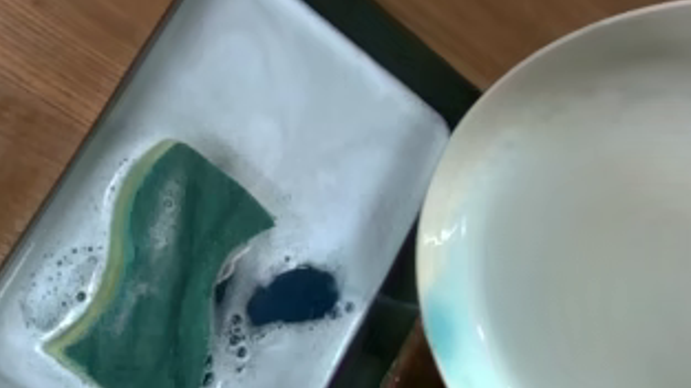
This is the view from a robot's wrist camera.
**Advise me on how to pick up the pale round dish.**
Grip the rim gently and keep it level.

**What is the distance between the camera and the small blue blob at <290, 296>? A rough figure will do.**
approximately 37 cm

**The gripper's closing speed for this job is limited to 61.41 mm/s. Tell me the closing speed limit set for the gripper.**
The gripper's closing speed is limited to 61.41 mm/s.

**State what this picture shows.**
It shows a soapy tray holding a green and yellow sponge-like piece and a dark blue object, next to a large off-white round dish on a wood-grain surface.

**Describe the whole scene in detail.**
A pale tray with soapy bubbles in it lies on a brown wood-grain surface, holding a green sponge-like piece with a yellowish edge and a small dark blue object. A large off-white round dish with a light blue patch fills the right side of the view. Something dark can be seen beside and beneath the tray.

